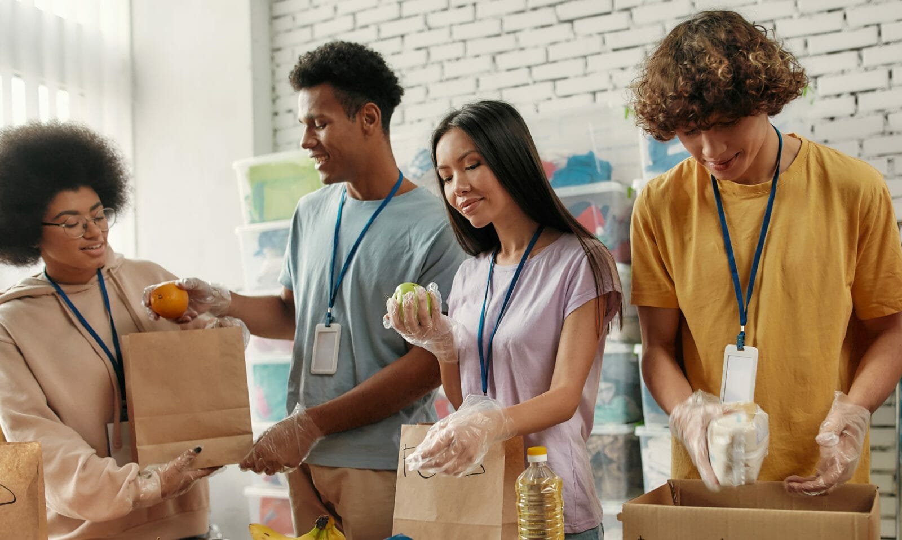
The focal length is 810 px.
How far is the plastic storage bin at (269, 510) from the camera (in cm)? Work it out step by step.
Edge pixels: (279, 486), (279, 533)
Real size ≈ 23.2 cm
Size in pixels = 533 − 486 = 47 px
Distance = focal length × real size / size in pixels = 810 × 23.2 / 47 = 399.8 cm
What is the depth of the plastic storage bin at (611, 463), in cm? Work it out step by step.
Edge pixels: (611, 425), (619, 502)
Real size ≈ 32.0 cm
Size in pixels = √((619 − 611)² + (502 − 425)²) = 77 px
Distance = focal length × real size / size in pixels = 810 × 32.0 / 77 = 336.6 cm
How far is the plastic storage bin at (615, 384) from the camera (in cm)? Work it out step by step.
Edge pixels: (618, 343), (618, 425)
Real size ≈ 33.5 cm
Size in pixels = 425 − 343 = 82 px
Distance = focal length × real size / size in pixels = 810 × 33.5 / 82 = 330.9 cm
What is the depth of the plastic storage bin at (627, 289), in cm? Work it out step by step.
Edge pixels: (618, 263), (625, 324)
Real size ≈ 24.8 cm
Size in pixels = √((625 − 618)² + (324 − 263)²) = 61 px
Distance = focal length × real size / size in pixels = 810 × 24.8 / 61 = 329.3 cm
